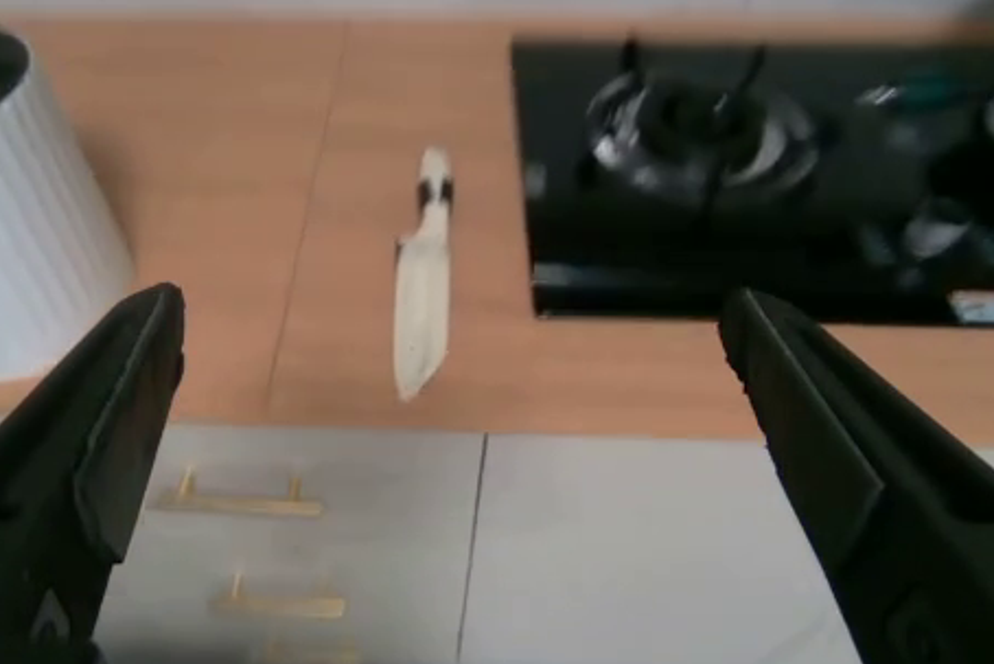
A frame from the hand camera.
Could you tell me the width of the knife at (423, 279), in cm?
About 4.3 cm.
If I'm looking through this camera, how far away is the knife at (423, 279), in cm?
About 56.0 cm.
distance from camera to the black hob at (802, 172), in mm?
About 649 mm.
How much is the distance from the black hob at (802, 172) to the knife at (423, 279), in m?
About 0.376 m.
